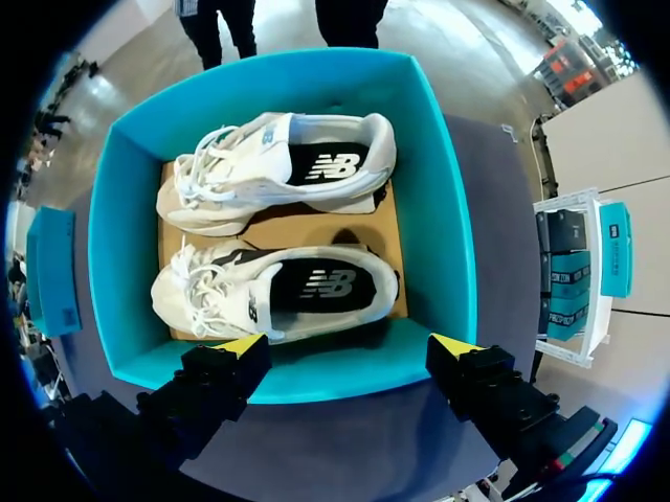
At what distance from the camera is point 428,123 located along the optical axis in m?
0.161

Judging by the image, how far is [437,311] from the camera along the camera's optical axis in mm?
203

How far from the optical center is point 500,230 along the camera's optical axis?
1.020 ft

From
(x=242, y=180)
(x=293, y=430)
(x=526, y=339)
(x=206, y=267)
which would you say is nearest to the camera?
(x=242, y=180)

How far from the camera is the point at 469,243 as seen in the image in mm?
149

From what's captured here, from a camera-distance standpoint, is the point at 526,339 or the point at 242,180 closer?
the point at 242,180

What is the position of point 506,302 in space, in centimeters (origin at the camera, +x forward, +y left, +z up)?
(30.9, -27.4, -8.0)

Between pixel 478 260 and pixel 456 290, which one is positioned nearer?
pixel 456 290

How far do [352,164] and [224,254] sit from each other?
0.551ft

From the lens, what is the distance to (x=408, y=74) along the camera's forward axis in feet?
0.522

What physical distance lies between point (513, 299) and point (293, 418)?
42.0 cm

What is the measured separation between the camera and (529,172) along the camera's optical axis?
33.0 cm

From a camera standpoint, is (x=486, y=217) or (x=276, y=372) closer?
(x=276, y=372)

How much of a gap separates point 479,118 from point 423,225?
1.061 ft

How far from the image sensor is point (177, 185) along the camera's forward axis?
15.5 cm

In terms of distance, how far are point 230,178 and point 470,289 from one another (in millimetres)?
213

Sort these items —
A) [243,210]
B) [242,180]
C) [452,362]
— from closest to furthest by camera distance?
[452,362] < [242,180] < [243,210]

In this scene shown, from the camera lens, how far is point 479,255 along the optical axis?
11.95 inches

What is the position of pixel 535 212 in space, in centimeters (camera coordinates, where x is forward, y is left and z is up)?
(32.8, -38.3, 9.2)

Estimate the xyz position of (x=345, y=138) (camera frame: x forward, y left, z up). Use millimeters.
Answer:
(217, 4, 130)

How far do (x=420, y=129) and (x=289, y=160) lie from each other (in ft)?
0.413

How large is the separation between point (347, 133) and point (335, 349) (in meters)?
0.224

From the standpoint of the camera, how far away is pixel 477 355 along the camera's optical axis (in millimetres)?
73
